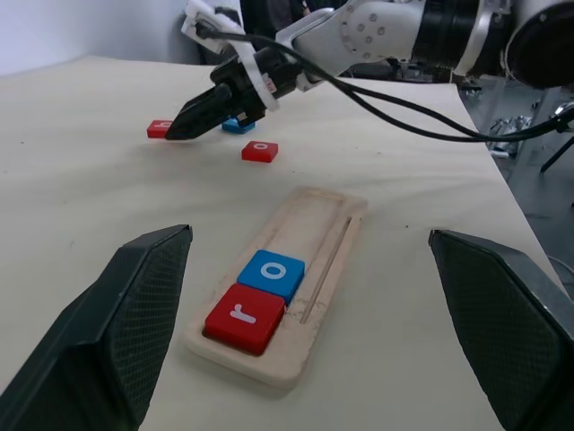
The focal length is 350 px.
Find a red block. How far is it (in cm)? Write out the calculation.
Pixel: (257, 152)
Edges: (242, 150), (277, 153)
Size in pixels = sqrt((277 - 242)**2 + (153 - 150)**2) = 35 px
True size ~ 3.2 cm
Depth = focal length * true size / size in pixels = 350 * 3.2 / 35 = 32.0 cm
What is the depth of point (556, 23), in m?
0.214
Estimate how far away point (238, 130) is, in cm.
38.4
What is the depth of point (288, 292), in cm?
17.2
